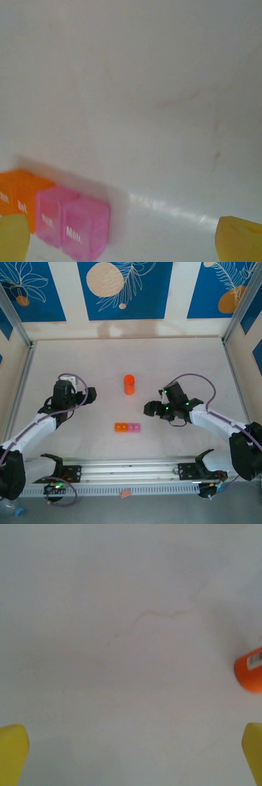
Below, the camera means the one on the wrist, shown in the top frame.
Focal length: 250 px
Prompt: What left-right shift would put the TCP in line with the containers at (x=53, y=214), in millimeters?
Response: 49 mm left

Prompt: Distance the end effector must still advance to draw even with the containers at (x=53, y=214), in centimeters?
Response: 6.6 cm

